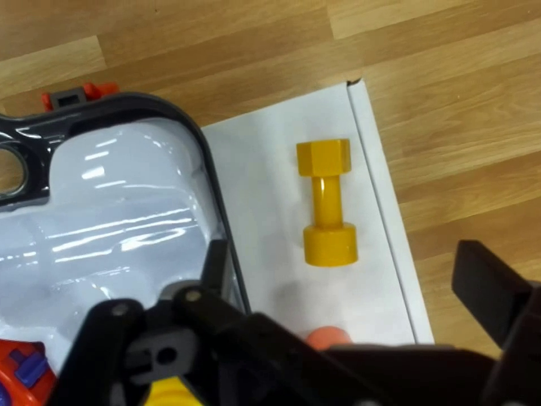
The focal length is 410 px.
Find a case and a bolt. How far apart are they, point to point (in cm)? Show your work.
Case: at (75, 247), depth ≈ 21.5 cm
Bolt: at (328, 203), depth ≈ 21.9 cm
Difference in the image plane ≈ 13.4 cm
Depth difference = 21.9 - 21.5 = 0.4 cm
Distance = √(difference in the image plane² + depth difference²) = √(13.4² + 0.4²) = 13.4 cm
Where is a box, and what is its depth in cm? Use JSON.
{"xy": [267, 169], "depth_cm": 22.9}
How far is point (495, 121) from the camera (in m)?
0.340
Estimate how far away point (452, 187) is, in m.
0.346
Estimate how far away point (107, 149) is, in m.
0.177
